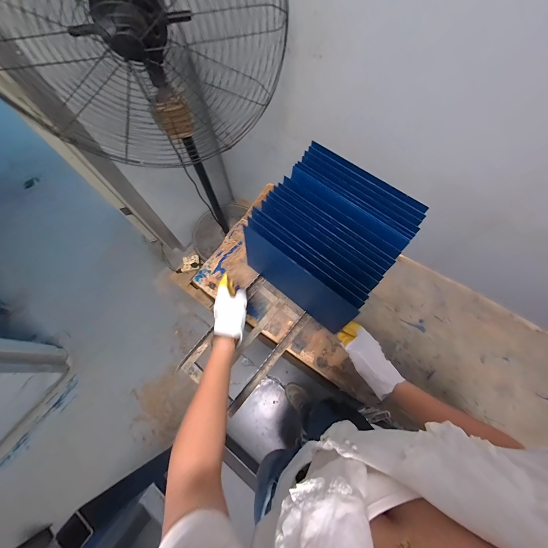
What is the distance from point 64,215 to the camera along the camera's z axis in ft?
6.232

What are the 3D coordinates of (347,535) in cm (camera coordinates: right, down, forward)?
(5.2, 18.6, 18.2)

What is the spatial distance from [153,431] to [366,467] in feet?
4.431

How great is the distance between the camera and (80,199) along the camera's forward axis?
6.435ft

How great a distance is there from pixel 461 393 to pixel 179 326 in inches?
53.53

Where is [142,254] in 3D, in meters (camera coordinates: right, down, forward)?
(-1.098, -0.165, 2.132)

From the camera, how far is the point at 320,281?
48.5 cm

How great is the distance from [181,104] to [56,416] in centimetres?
159.7

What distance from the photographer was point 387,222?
0.510 m

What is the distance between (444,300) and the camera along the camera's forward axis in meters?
0.688

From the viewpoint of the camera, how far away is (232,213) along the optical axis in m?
1.510

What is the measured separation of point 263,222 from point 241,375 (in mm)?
1046

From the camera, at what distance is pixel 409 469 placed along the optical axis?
0.214 meters

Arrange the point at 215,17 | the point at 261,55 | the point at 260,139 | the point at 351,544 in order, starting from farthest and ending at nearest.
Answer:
the point at 260,139
the point at 261,55
the point at 215,17
the point at 351,544

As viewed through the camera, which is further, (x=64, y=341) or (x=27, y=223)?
(x=27, y=223)

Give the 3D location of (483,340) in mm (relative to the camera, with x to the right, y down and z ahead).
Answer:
(532, 169, 651)

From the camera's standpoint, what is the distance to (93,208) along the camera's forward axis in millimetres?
1998

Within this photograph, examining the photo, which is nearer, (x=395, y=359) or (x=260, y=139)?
(x=395, y=359)

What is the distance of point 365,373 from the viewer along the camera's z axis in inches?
18.17

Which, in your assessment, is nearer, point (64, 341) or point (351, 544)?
point (351, 544)

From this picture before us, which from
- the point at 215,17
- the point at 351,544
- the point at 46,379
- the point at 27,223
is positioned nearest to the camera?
the point at 351,544

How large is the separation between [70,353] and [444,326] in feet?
5.760

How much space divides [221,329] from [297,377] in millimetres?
981
